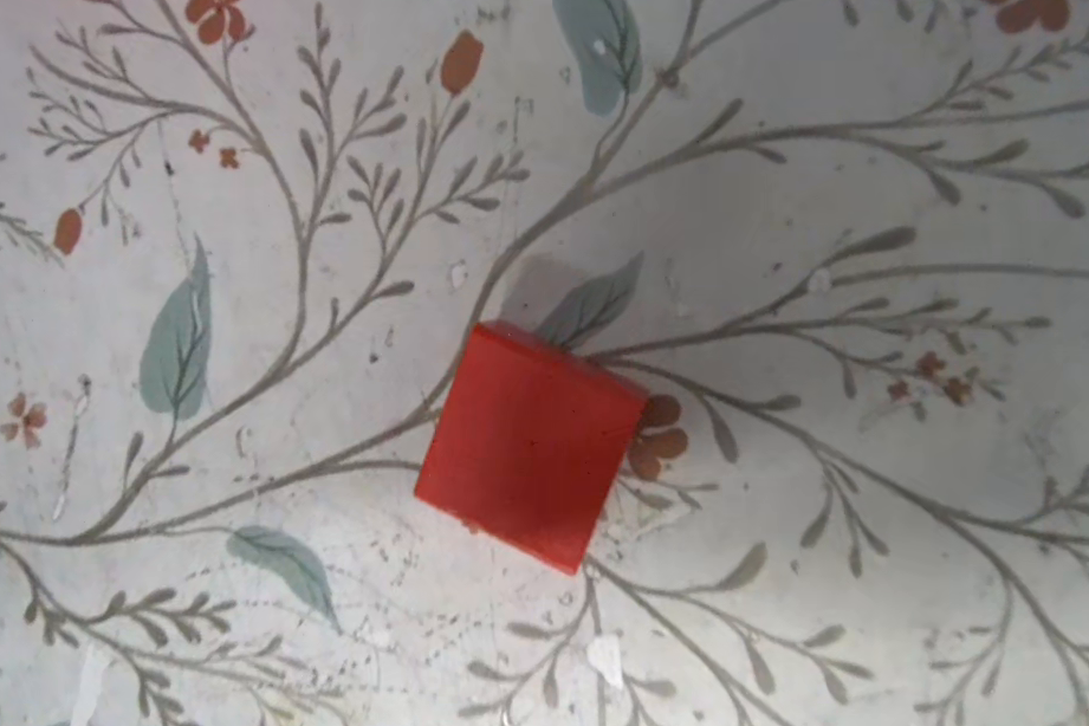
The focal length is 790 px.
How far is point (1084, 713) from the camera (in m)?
0.131
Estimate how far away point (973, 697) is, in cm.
13.4
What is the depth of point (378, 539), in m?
0.151
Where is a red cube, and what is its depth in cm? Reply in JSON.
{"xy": [530, 442], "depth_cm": 12.9}
